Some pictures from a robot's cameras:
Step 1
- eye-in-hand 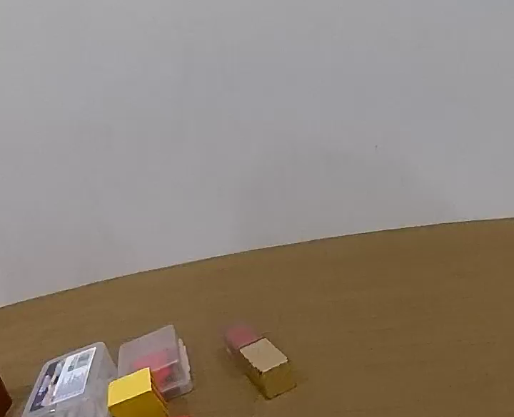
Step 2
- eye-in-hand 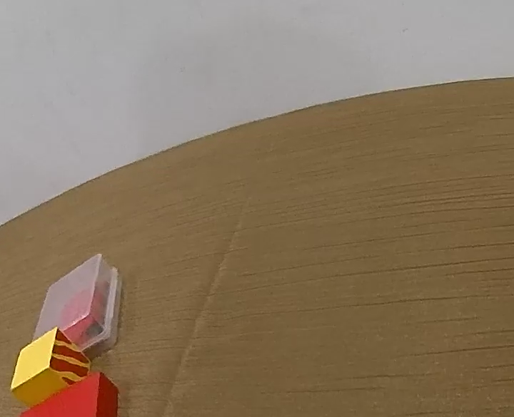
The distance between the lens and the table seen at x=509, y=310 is 0.127 m.
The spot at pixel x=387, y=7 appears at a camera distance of 0.378 m.
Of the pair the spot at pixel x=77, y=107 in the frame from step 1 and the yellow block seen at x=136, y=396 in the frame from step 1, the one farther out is the spot at pixel x=77, y=107 in the frame from step 1.
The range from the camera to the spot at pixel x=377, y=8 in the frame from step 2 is 0.382 m.
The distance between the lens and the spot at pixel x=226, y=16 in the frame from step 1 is 0.530 m.
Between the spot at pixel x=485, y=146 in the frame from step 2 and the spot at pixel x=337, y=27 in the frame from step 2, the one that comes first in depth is the spot at pixel x=485, y=146 in the frame from step 2.
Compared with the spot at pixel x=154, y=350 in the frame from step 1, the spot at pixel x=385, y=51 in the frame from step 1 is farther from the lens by 0.182 m.
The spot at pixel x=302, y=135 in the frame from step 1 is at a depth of 0.538 m.
